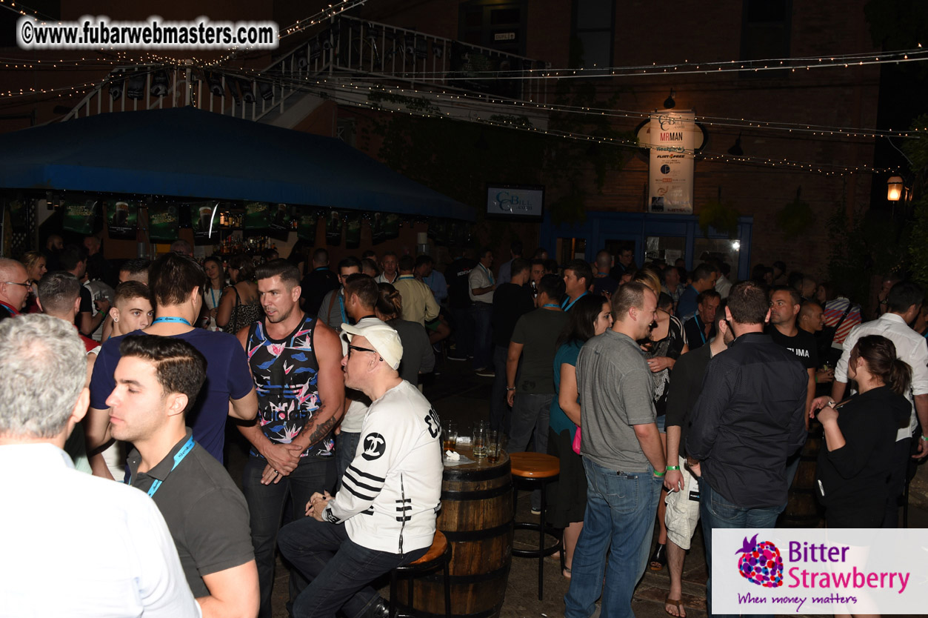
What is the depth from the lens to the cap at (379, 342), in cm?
272.0
